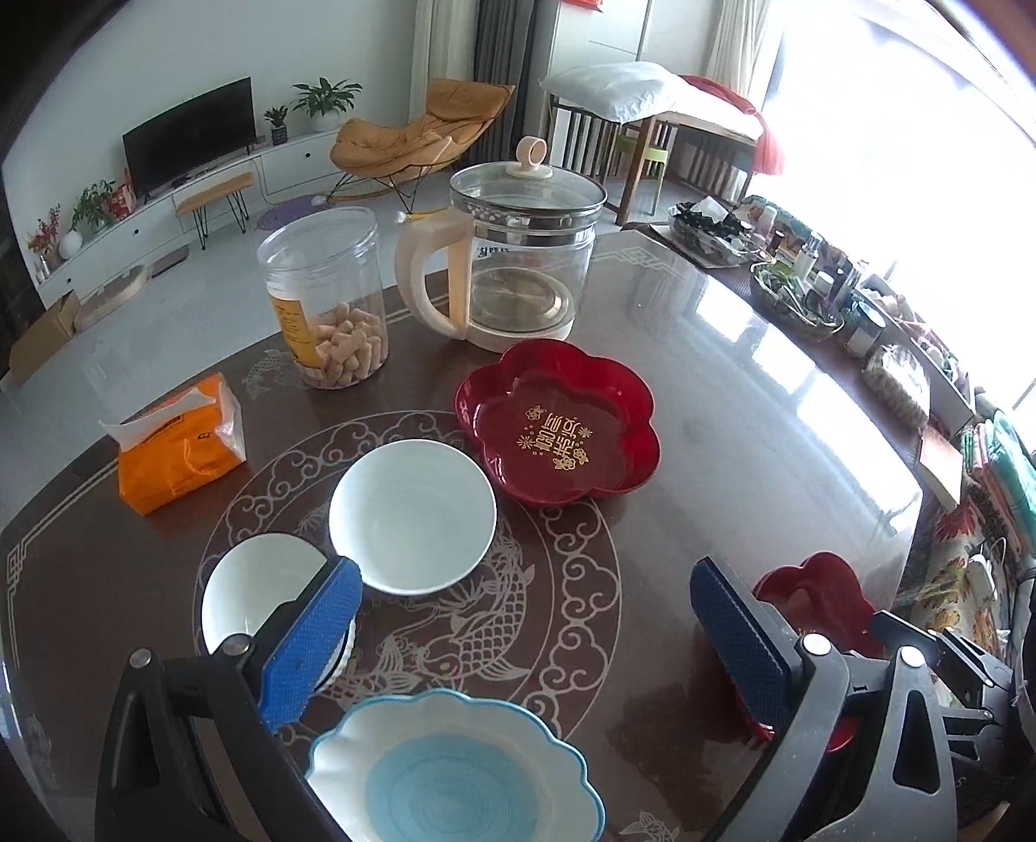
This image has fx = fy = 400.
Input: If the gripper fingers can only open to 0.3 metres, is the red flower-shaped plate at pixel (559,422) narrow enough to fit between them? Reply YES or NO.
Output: YES.
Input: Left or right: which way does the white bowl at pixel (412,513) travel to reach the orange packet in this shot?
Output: left
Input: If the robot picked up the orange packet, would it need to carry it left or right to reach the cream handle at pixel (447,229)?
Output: right
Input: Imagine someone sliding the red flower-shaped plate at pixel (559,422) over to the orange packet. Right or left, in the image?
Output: left
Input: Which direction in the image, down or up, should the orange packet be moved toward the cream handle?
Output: up
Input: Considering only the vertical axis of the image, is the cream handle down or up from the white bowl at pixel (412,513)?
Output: up
